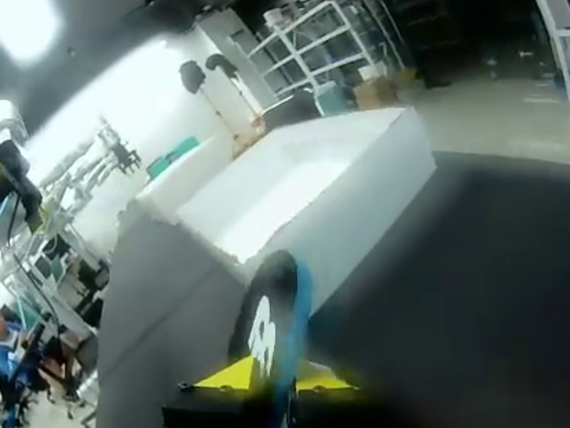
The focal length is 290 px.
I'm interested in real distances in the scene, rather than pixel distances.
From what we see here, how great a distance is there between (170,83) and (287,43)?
6.071 feet

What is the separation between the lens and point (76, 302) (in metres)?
3.170

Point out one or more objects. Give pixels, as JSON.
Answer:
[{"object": "insole", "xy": [266, 319]}]

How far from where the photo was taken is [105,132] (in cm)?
129.9

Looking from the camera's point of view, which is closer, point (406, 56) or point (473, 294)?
point (473, 294)

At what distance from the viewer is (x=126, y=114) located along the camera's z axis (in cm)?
373.1

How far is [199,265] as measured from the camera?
0.548m

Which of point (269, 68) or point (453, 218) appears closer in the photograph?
point (453, 218)

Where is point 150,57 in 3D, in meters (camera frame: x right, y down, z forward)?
(-2.051, -2.507, 3.754)

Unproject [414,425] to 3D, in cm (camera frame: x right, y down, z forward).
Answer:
(9.1, 14.1, 14.6)

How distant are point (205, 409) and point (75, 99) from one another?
15.900 ft

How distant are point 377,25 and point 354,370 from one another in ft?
11.065

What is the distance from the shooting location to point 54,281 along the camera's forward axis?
259.1 cm

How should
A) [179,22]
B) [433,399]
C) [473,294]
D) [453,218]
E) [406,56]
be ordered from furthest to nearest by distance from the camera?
[179,22], [406,56], [453,218], [473,294], [433,399]

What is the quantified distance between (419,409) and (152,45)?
5.057m

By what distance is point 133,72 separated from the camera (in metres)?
3.678

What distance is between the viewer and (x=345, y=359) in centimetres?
22.6

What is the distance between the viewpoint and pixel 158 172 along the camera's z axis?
1.593 meters
